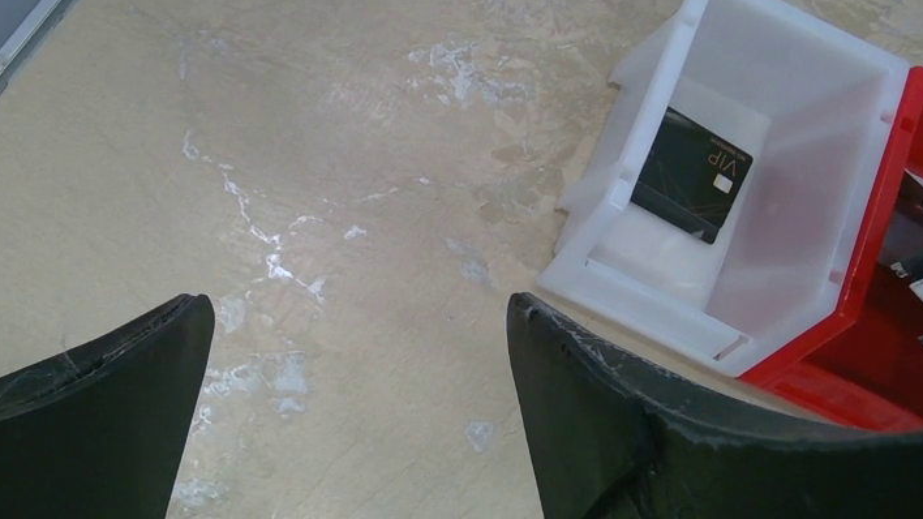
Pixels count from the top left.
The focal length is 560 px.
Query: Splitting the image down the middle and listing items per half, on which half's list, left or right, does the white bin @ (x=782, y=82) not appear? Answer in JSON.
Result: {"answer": "left"}
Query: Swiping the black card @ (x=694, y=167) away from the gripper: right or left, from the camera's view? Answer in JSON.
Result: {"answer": "right"}
